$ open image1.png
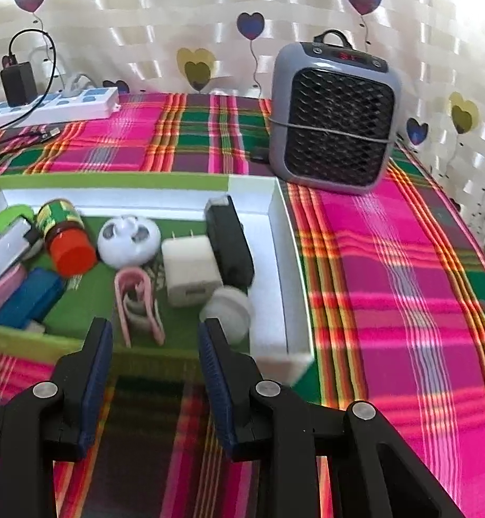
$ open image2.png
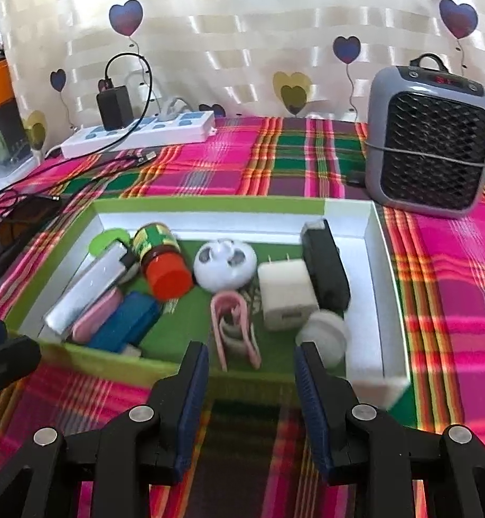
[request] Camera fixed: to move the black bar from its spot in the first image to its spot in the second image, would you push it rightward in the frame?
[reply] yes
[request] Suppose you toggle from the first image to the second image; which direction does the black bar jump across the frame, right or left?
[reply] right
